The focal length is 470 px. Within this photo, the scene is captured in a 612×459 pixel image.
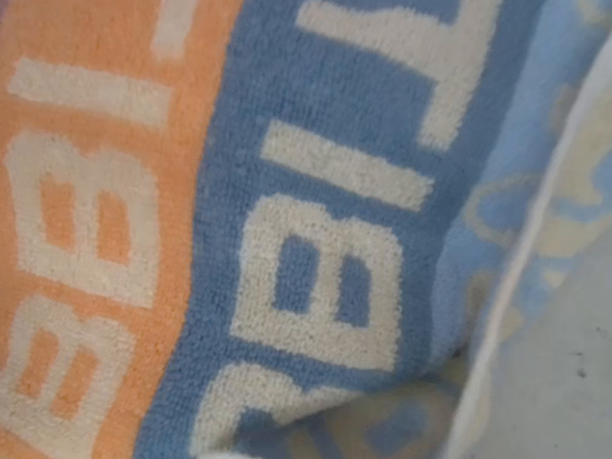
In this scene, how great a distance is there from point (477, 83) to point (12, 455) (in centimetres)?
15.4

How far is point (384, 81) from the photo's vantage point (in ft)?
0.386

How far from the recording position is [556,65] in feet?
0.405

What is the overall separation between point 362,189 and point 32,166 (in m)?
0.084

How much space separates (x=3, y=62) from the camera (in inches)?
5.09

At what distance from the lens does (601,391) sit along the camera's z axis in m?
0.123

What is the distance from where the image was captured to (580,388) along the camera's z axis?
12.4 centimetres

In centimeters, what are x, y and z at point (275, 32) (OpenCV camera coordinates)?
(-0.7, -4.1, 11.8)

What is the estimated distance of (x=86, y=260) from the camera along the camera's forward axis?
12.2cm

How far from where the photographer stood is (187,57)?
11.9 cm

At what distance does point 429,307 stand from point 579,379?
0.163 feet

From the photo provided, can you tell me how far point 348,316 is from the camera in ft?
0.379

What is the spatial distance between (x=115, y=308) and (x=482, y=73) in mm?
107

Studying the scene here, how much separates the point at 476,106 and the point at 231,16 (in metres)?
0.062

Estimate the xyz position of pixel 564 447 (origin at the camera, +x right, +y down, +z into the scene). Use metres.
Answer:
(0.072, 0.057, 0.121)

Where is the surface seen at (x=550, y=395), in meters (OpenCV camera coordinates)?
(0.069, 0.044, 0.125)

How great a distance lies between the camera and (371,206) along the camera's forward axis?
0.117 m

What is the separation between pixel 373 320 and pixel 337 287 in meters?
0.012
